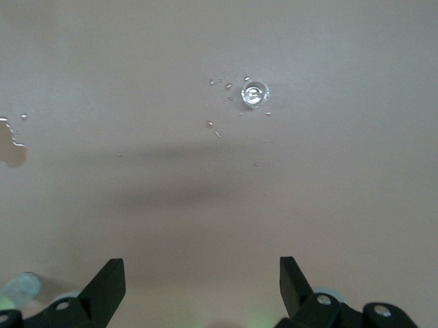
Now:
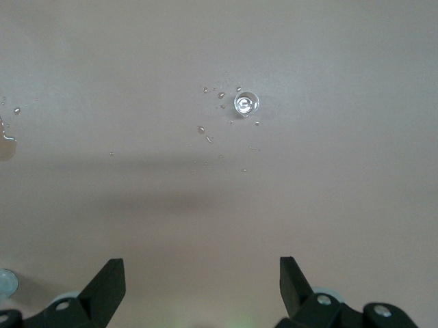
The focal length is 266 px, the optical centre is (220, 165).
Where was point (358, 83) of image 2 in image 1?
[377, 63]
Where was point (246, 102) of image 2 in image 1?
[255, 92]
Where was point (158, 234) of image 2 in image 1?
[172, 233]
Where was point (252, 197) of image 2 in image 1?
[266, 191]
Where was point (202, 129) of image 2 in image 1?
[210, 123]
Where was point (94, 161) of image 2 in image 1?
[103, 163]
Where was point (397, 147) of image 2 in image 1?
[424, 130]
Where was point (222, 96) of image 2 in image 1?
[229, 87]
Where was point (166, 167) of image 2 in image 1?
[176, 165]
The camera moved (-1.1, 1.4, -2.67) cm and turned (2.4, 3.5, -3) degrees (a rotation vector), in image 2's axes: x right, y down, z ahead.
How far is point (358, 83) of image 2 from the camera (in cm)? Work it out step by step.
Same point in image 1: (377, 63)
Lens distortion: small
Corrected for the turn = (377, 63) rotated by (-2.4, -3.5, 3) degrees = (358, 86)
Disparity in y = 86 - 83 = 3 px, too small to triangulate
Estimated depth ~ 58.2 cm
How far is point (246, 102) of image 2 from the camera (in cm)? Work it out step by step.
Same point in image 1: (255, 92)
Lens distortion: small
Corrected for the turn = (255, 92) rotated by (-2.4, -3.5, 3) degrees = (242, 106)
Disparity in x = 242 - 246 = -4 px, too small to triangulate
Estimated depth ~ 59.3 cm
